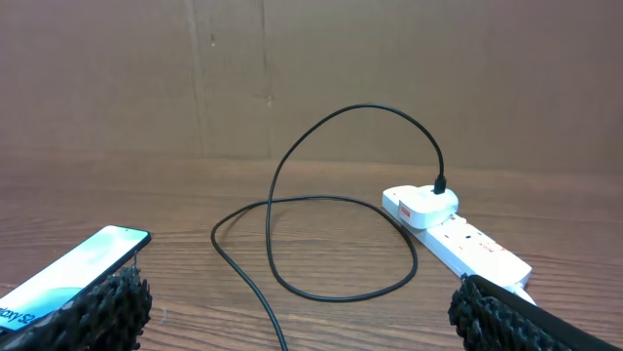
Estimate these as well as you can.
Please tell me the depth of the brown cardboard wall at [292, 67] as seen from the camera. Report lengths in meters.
0.580 m

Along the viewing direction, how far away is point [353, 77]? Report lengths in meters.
0.571 m

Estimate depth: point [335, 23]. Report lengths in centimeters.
54.1 cm

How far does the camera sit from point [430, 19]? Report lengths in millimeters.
516 mm

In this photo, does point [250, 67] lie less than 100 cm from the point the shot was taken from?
Yep

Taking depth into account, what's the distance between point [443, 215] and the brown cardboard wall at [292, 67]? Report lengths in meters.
0.369 m

